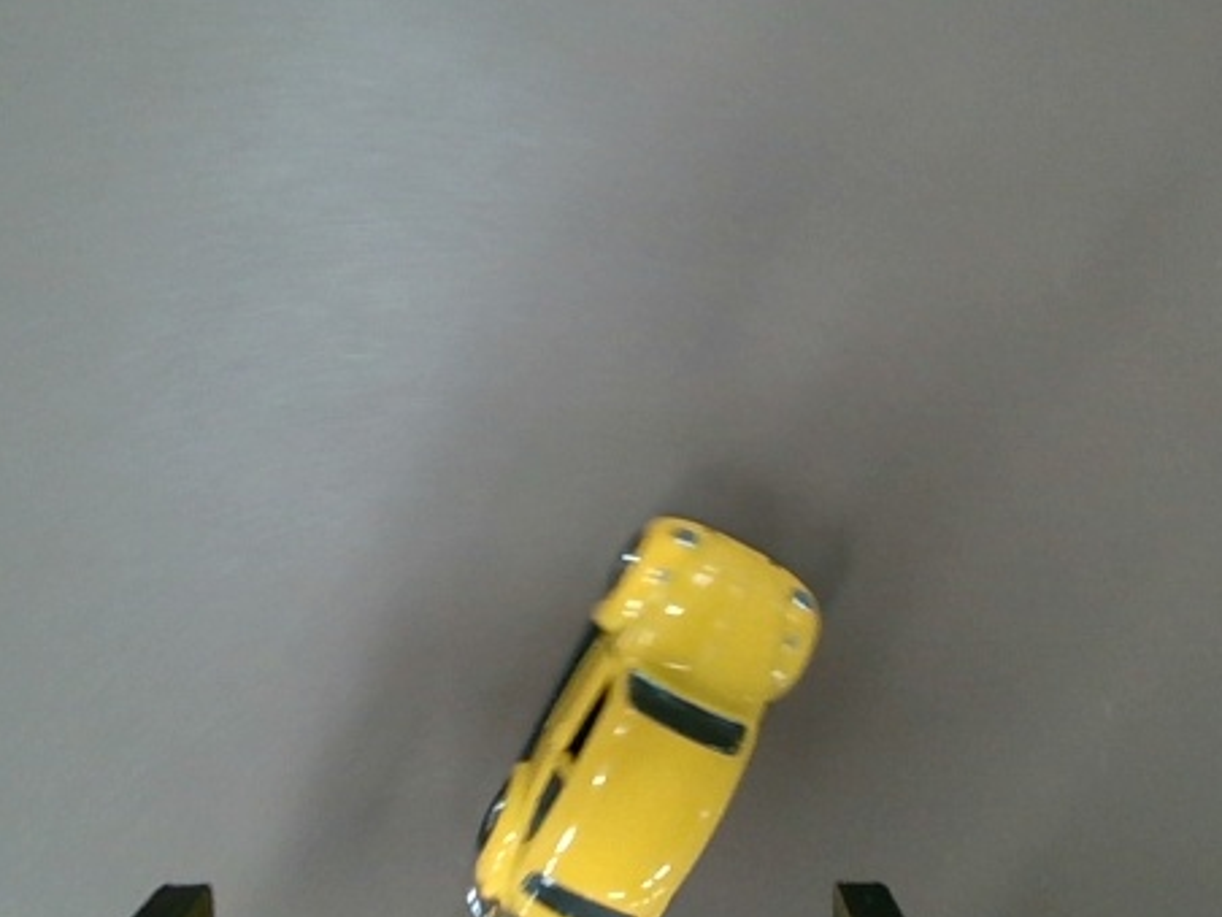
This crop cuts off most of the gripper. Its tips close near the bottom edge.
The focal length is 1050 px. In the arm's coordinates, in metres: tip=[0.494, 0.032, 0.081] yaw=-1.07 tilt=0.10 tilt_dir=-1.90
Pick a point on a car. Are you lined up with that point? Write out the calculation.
Car: at (628, 772)
Spot straight below the gripper: (525, 703)
Gap right in the image ≈ 0.022 m
Gap up in the image ≈ -0.005 m
Image right, in the arm's axes = (cos(yaw), sin(yaw)) = (cos(-1.07), sin(-1.07)) = (0.480, -0.877)
Image up, in the arm's axes = (-sin(yaw), cos(yaw)) = (0.877, 0.480)
Move = gap right · image right + gap up · image up = 0.022 · (0.480, -0.877) + (-0.005) · (0.877, 0.480) = (0.006, -0.022) m
New position = tip + move = (0.494, 0.032) + (0.006, -0.022) = (0.500, 0.010) m
Distance to move = √(0.006² + (-0.022)²) = 0.023 m
Lined up (within 0.02 m)? 0.023 ≥ 0.02, so no
